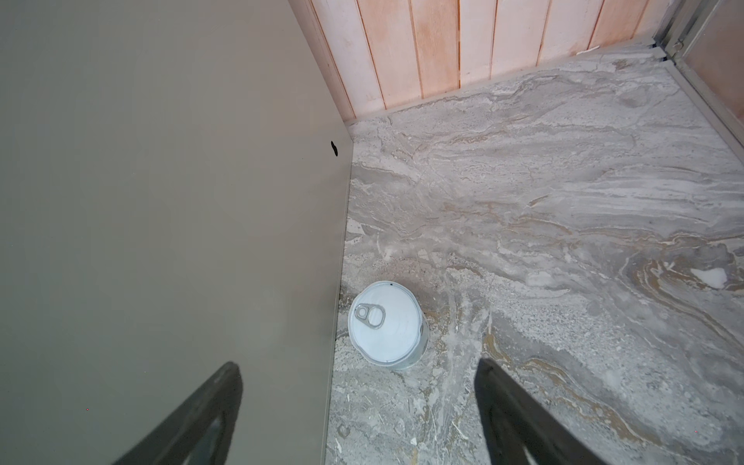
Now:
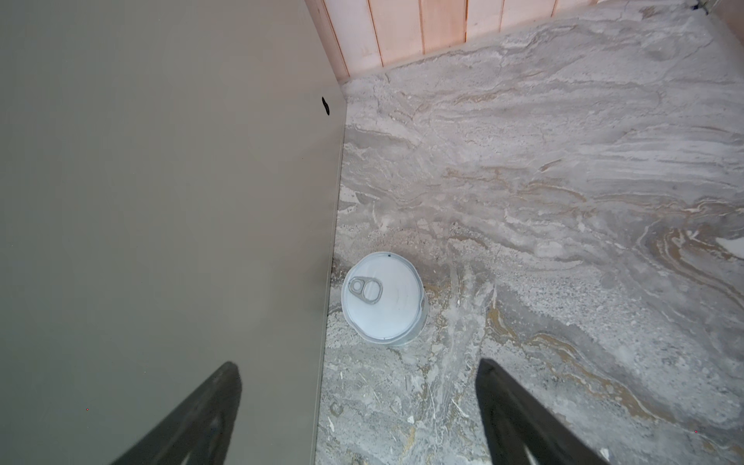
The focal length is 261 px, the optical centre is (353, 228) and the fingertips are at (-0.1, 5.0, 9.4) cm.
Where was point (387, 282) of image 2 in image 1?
[390, 308]
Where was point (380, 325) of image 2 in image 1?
[383, 348]
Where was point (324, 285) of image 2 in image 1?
[332, 311]
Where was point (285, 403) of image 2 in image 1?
[297, 422]
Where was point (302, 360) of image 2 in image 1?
[312, 382]
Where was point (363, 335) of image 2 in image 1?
[368, 358]
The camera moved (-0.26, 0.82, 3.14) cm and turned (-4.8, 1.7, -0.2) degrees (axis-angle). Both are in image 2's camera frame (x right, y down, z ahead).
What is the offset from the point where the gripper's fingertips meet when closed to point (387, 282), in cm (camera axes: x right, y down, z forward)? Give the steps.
Match in image 1: (390, 308)
Lens distortion: small
With the camera's turn undone = (390, 308) rotated by (4.8, -1.7, 0.2) degrees = (381, 284)
Parallax in x = 381 - 387 = -6 px, too small to triangulate
Estimated depth ≈ 23.5 cm
Right of the camera ≈ 3.1 cm
Down from the camera ≈ 4.6 cm
From the fingertips = (right, down, depth) - fingertips = (3.1, 4.6, 23.5) - (-0.1, 5.0, 9.4) = (3.2, -0.4, 14.1) cm
Is that point where the fingertips would close? no
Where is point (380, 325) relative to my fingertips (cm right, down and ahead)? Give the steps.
Match in image 1: (383, 348)
Lens distortion: small
With the camera's turn undone = (383, 348) rotated by (4.8, -1.7, 0.2) degrees = (374, 322)
Parallax in x = 374 - 380 = -6 px, too small to triangulate
Estimated depth ≈ 22.3 cm
Right of the camera ≈ 2.3 cm
Down from the camera ≈ 7.8 cm
From the fingertips = (right, down, depth) - fingertips = (2.3, 7.8, 22.3) - (-0.1, 5.0, 9.4) = (2.4, 2.8, 12.9) cm
Is that point where the fingertips would close? no
